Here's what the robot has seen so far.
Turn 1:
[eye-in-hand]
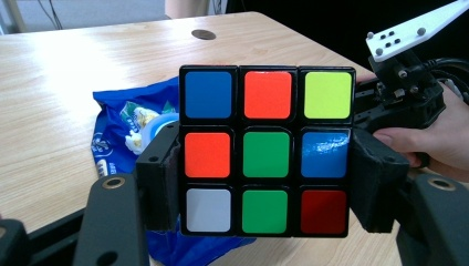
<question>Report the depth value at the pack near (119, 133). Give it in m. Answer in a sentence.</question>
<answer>Its depth is about 0.220 meters.</answer>
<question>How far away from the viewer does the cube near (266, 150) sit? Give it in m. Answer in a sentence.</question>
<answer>I'd estimate 0.086 meters.</answer>
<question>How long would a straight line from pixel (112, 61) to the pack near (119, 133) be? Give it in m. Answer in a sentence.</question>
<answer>I get 0.178 meters.</answer>
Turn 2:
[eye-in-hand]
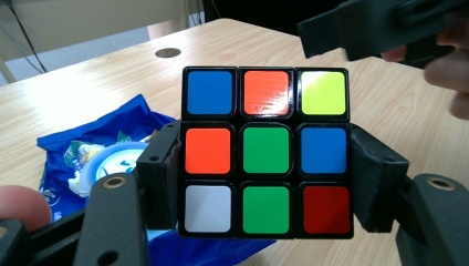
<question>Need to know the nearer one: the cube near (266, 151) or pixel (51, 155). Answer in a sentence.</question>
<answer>The closer one is the cube near (266, 151).</answer>
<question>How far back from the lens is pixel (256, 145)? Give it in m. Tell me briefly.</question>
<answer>Roughly 0.084 meters from the viewpoint.</answer>
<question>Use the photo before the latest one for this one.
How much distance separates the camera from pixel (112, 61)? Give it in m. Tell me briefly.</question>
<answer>Somewhere near 0.346 meters.</answer>
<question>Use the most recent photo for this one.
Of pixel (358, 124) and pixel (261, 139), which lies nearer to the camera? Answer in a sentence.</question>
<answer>The closer one is pixel (261, 139).</answer>
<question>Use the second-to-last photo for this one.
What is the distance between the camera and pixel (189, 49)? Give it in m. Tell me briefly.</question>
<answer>About 0.421 meters.</answer>
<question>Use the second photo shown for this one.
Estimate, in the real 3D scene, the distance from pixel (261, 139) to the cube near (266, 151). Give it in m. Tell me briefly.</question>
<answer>Around 0.005 meters, point to point.</answer>
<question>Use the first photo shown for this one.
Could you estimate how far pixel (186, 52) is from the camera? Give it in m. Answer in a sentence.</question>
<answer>The depth is 0.410 meters.</answer>
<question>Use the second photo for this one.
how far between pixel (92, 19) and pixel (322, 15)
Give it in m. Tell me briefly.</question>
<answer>Best guess: 1.612 meters.</answer>
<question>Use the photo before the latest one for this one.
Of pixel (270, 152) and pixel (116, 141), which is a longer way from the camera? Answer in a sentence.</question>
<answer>The farther one is pixel (116, 141).</answer>
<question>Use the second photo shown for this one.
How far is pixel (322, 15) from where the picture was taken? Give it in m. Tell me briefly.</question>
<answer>Estimated at 0.145 meters.</answer>
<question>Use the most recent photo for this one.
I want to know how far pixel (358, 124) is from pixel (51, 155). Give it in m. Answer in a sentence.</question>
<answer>It's about 0.329 meters.</answer>
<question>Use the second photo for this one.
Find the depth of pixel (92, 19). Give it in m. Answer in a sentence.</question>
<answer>That's 1.373 meters.</answer>
